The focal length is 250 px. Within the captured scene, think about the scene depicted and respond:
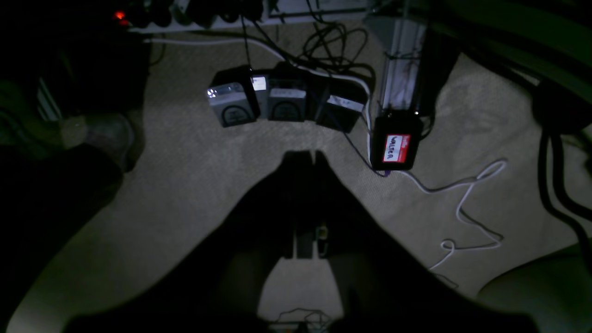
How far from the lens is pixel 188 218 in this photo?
13.43 inches

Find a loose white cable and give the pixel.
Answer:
(460, 202)

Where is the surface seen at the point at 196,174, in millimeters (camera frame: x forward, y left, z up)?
(295, 122, -6)

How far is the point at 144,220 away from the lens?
346 mm

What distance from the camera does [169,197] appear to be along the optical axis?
0.319 meters

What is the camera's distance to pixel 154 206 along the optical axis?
32.9 cm

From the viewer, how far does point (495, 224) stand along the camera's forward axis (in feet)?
1.199

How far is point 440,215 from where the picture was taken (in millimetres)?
354

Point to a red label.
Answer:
[397, 147]

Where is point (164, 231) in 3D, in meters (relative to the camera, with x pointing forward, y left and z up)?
(0.359, 0.196, -0.089)

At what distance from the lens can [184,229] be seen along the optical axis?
0.354 m

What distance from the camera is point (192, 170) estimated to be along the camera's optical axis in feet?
0.960
